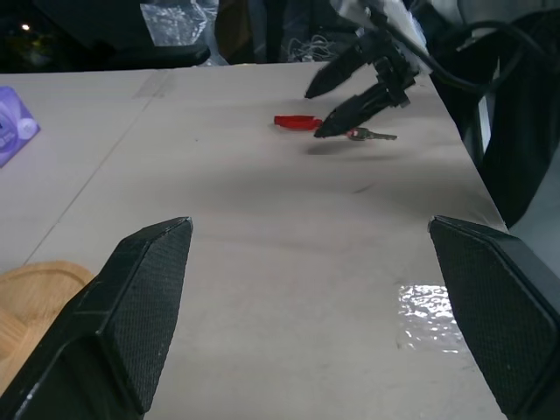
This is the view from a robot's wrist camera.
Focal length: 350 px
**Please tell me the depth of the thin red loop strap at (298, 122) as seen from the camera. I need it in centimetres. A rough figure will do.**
40

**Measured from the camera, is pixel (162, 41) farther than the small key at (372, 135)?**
yes

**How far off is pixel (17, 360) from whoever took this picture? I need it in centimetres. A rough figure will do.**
21

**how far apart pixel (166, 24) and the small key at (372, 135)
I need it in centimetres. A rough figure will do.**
94

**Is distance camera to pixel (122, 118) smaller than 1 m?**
yes

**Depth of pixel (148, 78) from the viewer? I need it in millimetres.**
571

